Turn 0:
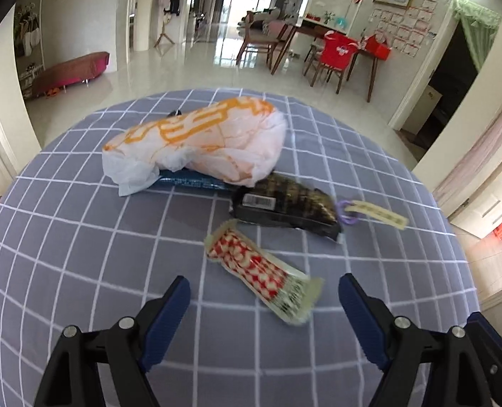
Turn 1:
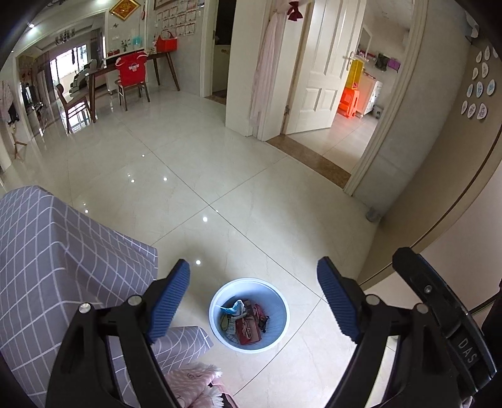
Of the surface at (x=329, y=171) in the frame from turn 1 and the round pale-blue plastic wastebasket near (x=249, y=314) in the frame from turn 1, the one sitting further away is the surface at (x=329, y=171) in the frame from turn 1.
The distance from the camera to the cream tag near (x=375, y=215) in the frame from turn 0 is 6.3 inches.
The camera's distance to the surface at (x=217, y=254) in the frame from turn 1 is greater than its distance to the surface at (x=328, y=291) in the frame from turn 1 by 31.6 inches.
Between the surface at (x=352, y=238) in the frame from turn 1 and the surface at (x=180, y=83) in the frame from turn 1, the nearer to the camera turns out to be the surface at (x=352, y=238) in the frame from turn 1.
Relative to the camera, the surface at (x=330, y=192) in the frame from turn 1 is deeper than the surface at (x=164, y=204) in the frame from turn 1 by 9.6 inches.
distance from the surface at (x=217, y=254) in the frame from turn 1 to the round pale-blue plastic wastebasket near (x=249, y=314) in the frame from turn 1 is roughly 13.0 inches
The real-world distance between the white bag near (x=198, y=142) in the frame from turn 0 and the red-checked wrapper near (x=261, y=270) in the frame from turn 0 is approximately 3.2 inches.
